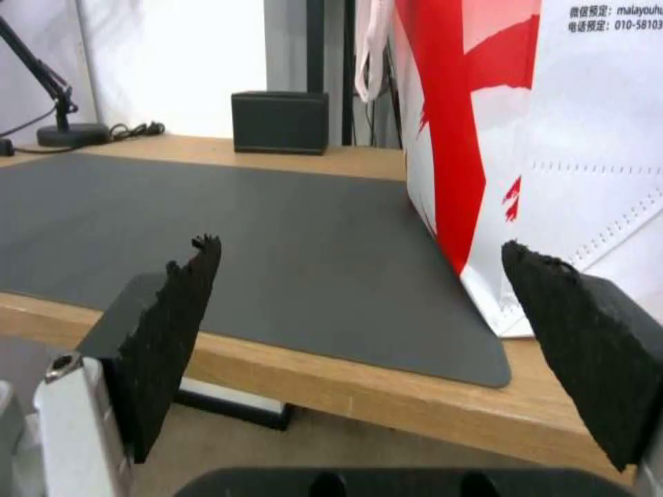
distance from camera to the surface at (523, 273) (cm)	11
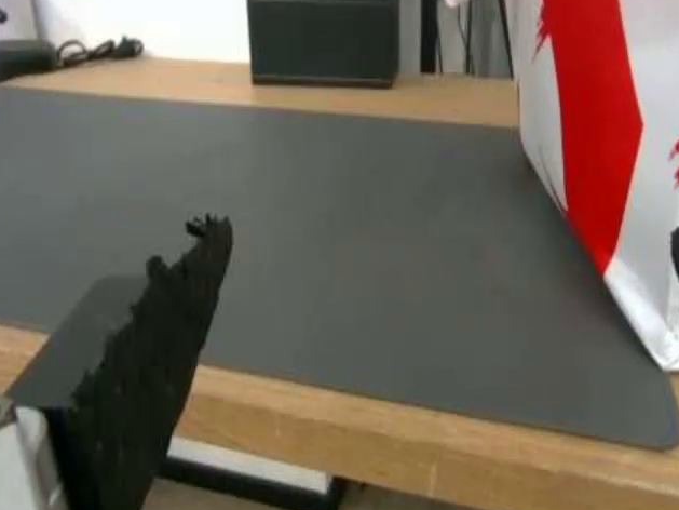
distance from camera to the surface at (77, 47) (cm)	106
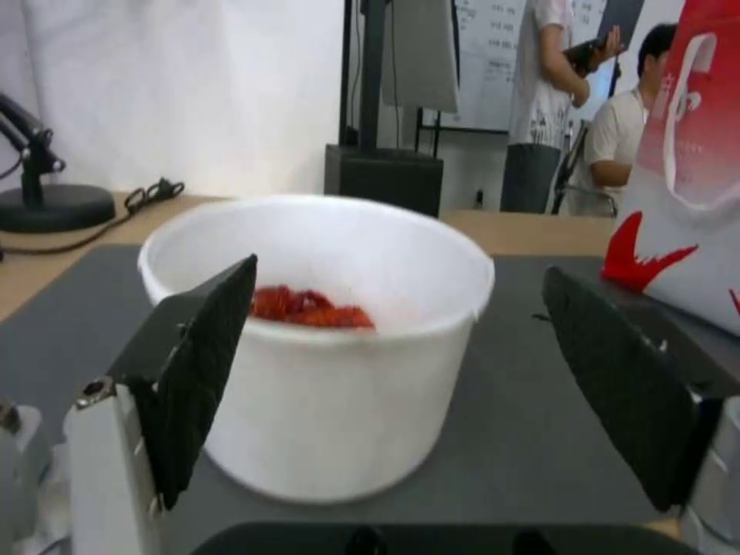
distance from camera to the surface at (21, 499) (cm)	7
